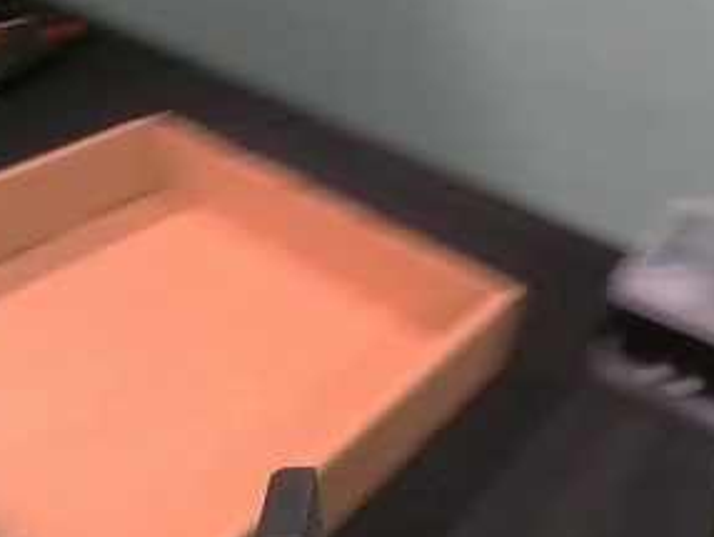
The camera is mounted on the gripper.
Using depth, how far is the spot at 707,71 from the spot at 647,126?
(A) 6.8 centimetres
(B) 9.9 centimetres
(C) 14.5 centimetres
(D) 21.2 centimetres
A
What depth does the camera see the spot at 148,390 at?
(A) 16.4 centimetres
(B) 24.9 centimetres
(C) 10.8 centimetres
(D) 37.9 centimetres
D
Which of the spot at 335,455 and the spot at 602,228 is at the greater distance from the camera?
(A) the spot at 602,228
(B) the spot at 335,455
A
For this image, is the camera closer to the spot at 108,171 or not, when compared with the spot at 647,126?
(A) Yes
(B) No
A
